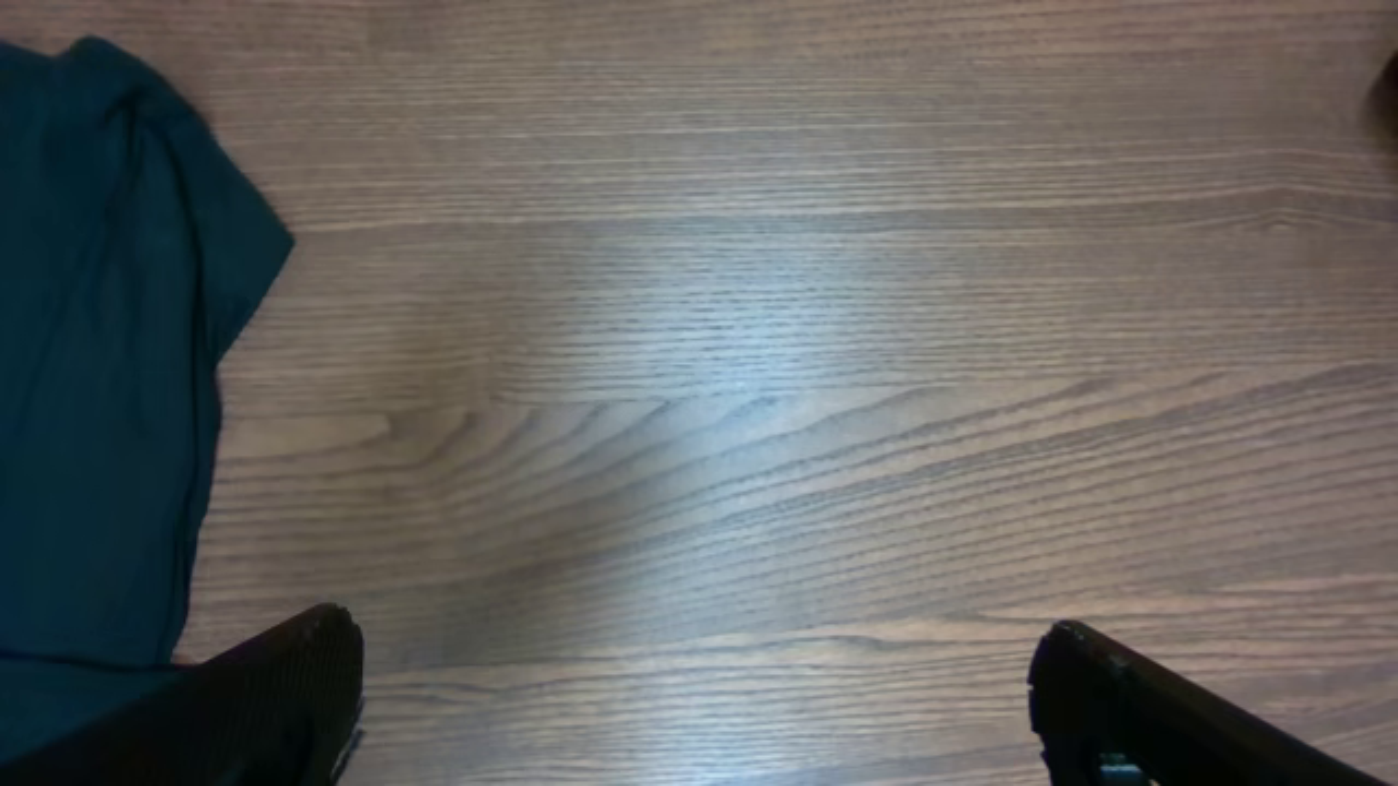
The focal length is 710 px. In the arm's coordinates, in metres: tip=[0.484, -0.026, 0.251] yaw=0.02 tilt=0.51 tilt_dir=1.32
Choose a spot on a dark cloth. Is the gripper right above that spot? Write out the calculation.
Dark cloth: at (143, 236)
Where the gripper would land: (622, 477)
Gap right in the picture ≈ -0.205 m
Gap up in the picture ≈ 0.104 m
Picture right, in the arm's axes = (cos(yaw), sin(yaw)) = (cos(0.02), sin(0.02)) = (1.000, 0.020)
Picture up, in the arm's axes = (-sin(yaw), cos(yaw)) = (-0.020, 1.000)
Move = gap right · picture right + gap up · picture up = -0.205 · (1.000, 0.020) + 0.104 · (-0.020, 1.000) = (-0.207, 0.100) m
New position = tip + move = (0.484, -0.026) + (-0.207, 0.100) = (0.277, 0.074) m
Length of the move = √((-0.207)² + 0.100²) = 0.230 m
Lined up (within 0.02 m)? 0.230 ≥ 0.02, so no
